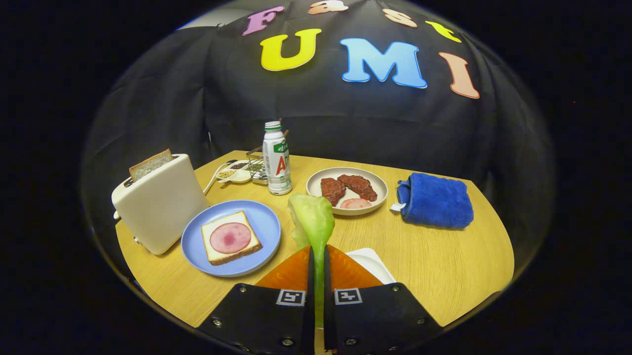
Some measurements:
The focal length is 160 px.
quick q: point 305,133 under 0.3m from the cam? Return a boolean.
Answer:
False
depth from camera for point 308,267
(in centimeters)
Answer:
Its depth is about 10.1cm.
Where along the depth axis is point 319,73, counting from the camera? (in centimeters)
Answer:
51.2cm from the camera.
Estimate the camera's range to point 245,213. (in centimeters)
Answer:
Approximately 31.6cm.
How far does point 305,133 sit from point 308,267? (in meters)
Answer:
I'd say 0.653m.
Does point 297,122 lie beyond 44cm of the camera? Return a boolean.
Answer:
True
